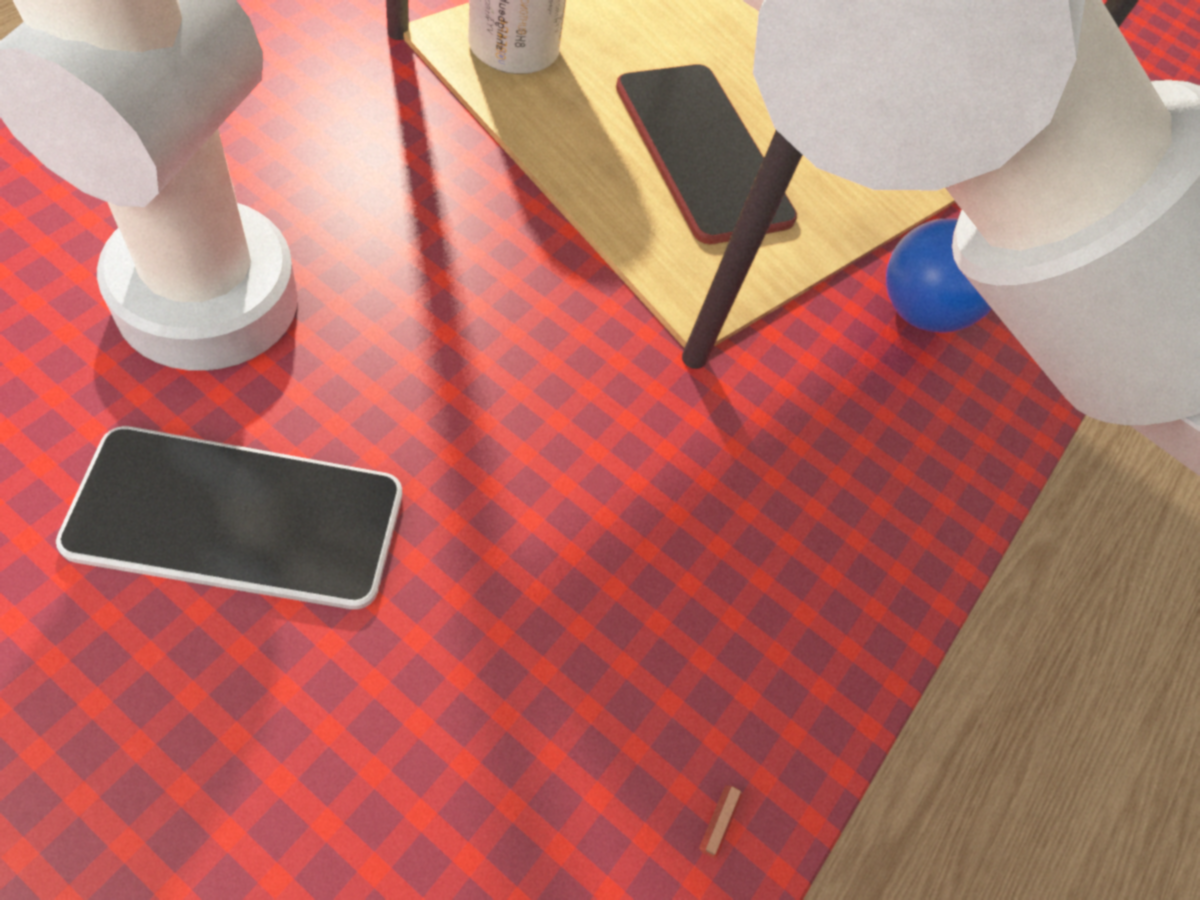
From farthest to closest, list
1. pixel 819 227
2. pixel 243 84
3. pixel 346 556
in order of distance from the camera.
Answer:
1. pixel 819 227
2. pixel 346 556
3. pixel 243 84

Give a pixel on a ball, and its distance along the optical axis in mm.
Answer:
[932, 281], 516 mm

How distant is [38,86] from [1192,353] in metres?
0.387

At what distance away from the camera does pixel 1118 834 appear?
4.574ft

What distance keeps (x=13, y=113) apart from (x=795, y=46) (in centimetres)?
30.3

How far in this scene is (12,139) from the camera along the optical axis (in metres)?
0.522

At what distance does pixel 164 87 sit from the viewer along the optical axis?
33.9 centimetres

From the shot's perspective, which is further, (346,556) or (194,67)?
(346,556)

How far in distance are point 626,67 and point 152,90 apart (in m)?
0.372

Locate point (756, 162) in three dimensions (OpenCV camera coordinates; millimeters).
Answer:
(102, -187, 593)

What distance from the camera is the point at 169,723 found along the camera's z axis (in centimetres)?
38.7

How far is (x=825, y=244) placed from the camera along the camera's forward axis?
57.9 centimetres

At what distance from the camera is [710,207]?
22.32 inches

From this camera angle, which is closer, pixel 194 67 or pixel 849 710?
pixel 194 67

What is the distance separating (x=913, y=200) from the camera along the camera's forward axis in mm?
613

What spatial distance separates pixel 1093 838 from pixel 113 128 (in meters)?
1.571

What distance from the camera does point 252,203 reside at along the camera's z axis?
0.527 metres

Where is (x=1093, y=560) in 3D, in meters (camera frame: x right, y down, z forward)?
(0.882, 0.197, 1.629)
